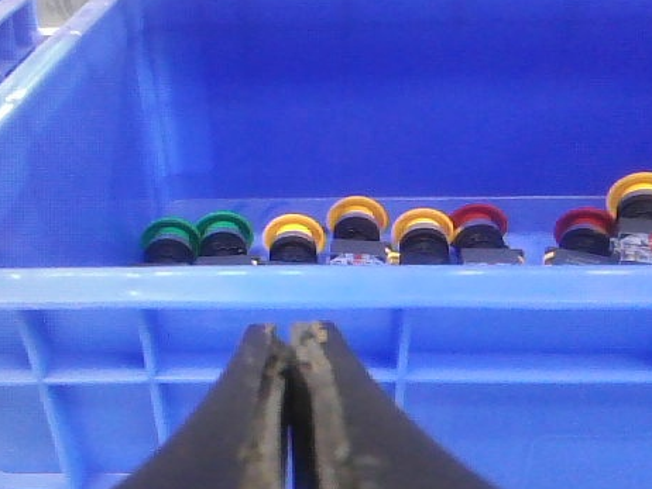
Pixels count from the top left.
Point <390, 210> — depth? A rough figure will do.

~49 cm

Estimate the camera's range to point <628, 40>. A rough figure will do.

~45 cm

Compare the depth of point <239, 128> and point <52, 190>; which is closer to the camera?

Point <52, 190>

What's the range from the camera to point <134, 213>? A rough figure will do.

~42 cm

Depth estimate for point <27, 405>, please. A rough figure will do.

~18 cm

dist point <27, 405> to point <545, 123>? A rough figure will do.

~39 cm

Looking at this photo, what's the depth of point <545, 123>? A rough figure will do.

~48 cm

